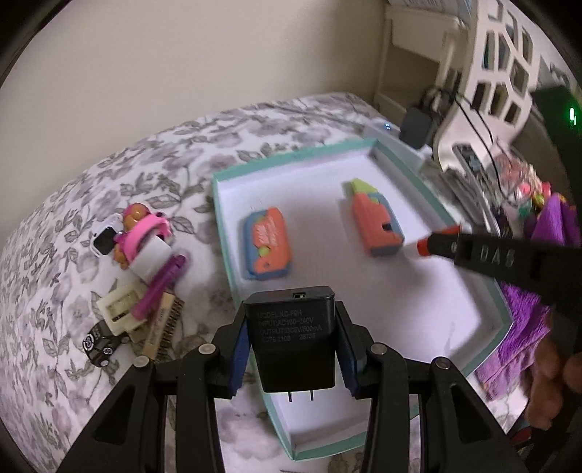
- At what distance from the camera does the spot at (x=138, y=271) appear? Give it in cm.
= 16.7
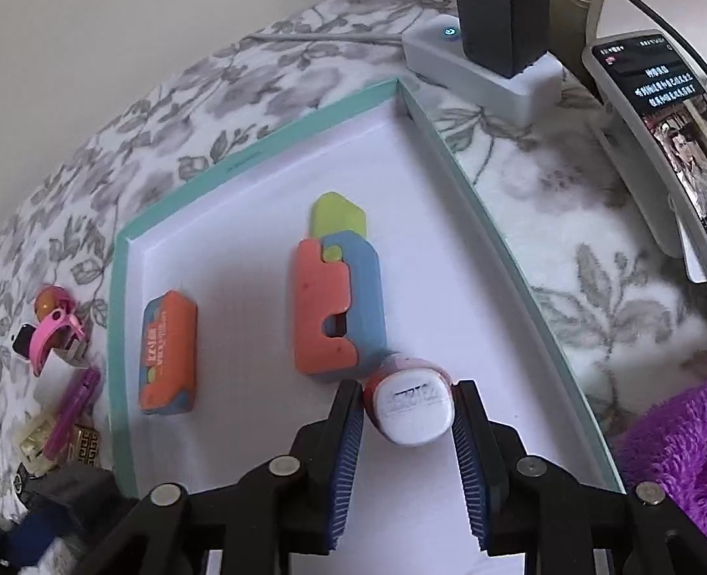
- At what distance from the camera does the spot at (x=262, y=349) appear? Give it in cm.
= 20.5
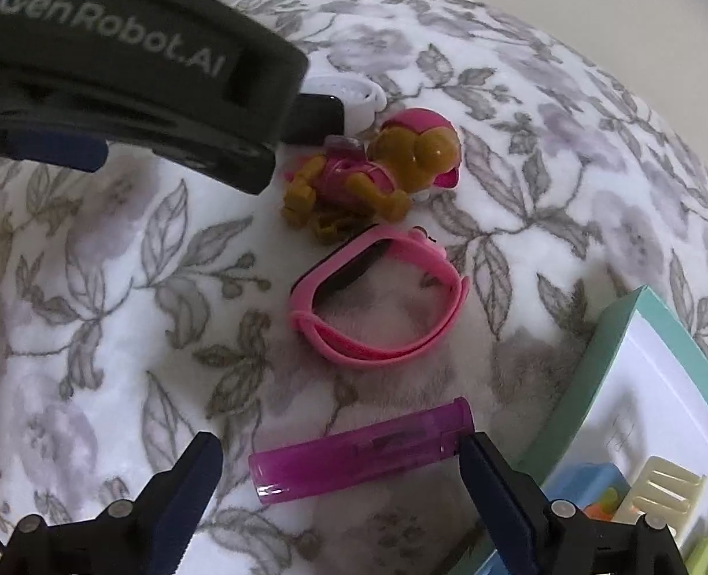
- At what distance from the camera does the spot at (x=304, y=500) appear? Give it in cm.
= 10.9
